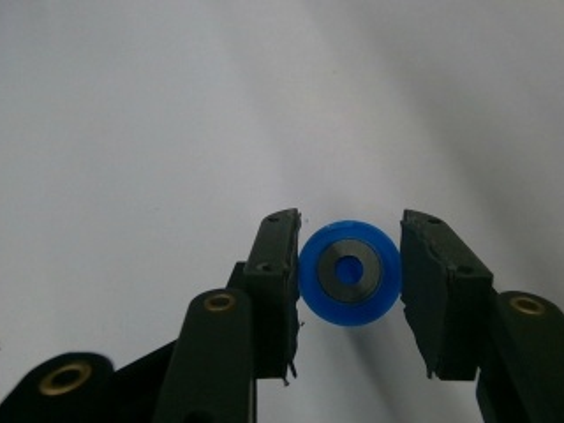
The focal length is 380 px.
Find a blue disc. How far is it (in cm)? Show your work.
Position in the image: (349, 258)
Edges: (349, 221), (349, 325)
Span in pixels = 325 − 221 = 104 px
Real span ≈ 2.4 cm
Distance from the camera = focal length × real span / span in pixels = 380 × 2.4 / 104 = 8.8 cm
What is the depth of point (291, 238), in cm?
8.8
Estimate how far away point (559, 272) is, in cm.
13.0
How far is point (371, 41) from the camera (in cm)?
17.9
